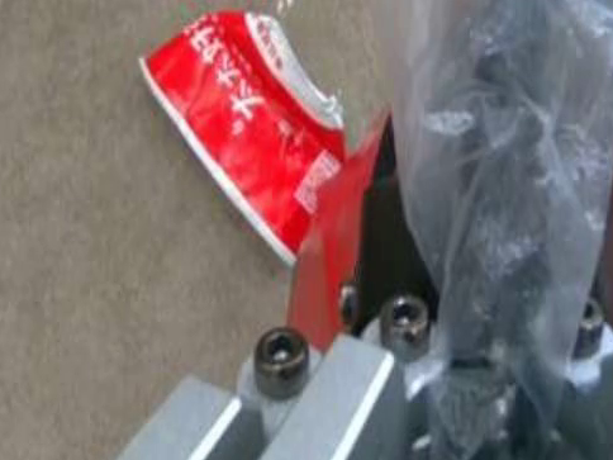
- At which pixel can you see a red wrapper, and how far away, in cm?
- (x=241, y=118), 49.0 centimetres
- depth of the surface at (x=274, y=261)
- ~49.7 centimetres
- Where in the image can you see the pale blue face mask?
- No pale blue face mask in view, so I can't say.
